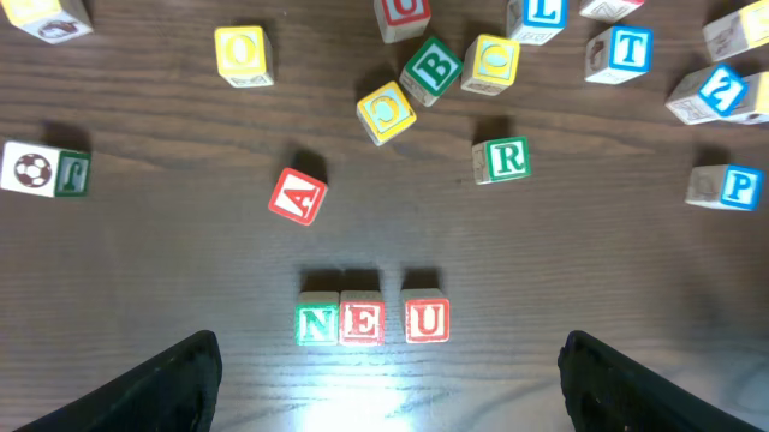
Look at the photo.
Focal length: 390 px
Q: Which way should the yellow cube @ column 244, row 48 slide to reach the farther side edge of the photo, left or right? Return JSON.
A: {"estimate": "right"}
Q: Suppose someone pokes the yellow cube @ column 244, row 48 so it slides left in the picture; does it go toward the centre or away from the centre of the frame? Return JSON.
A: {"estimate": "away from the centre"}
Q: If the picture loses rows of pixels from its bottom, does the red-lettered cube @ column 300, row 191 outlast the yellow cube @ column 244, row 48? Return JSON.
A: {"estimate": "no"}
